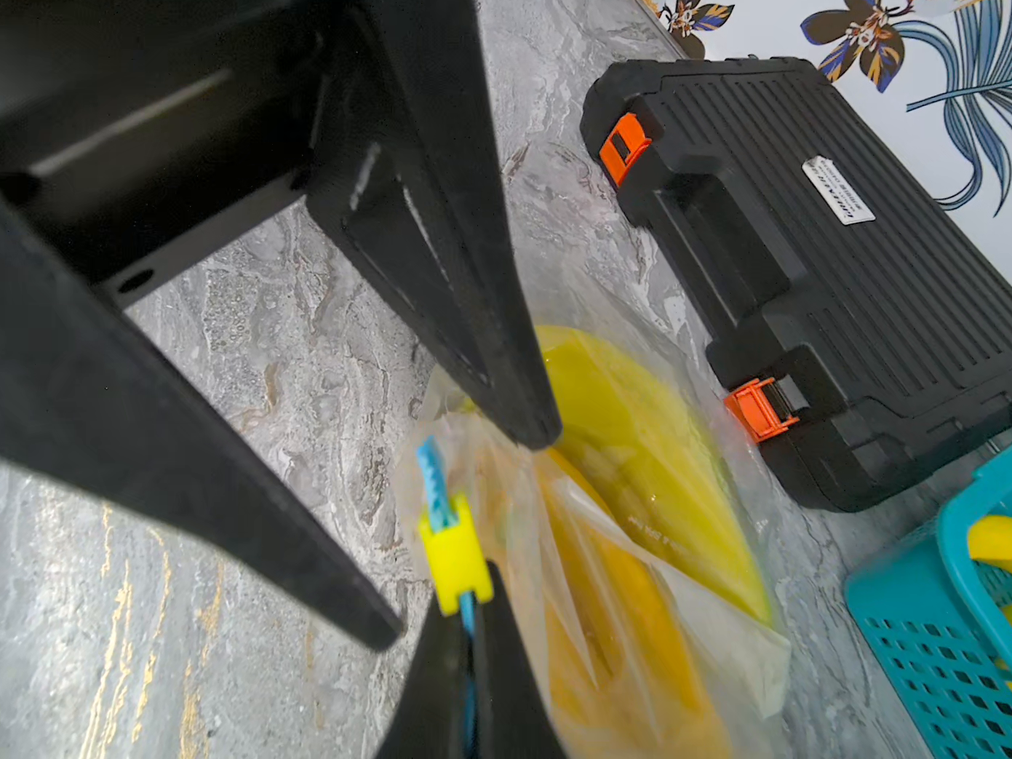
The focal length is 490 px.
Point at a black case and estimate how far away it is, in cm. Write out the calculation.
Pixel: (816, 265)
Endpoints: (713, 62), (949, 461)
Span in the image = sqrt((949 - 713)**2 + (461 - 62)**2) = 464 px
Physical span ~ 35.2 cm
Depth = focal length * physical span / span in the image = 490 * 35.2 / 464 = 37.2 cm
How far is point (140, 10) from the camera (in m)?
0.053
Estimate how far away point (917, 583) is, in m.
0.265
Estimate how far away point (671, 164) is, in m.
0.389
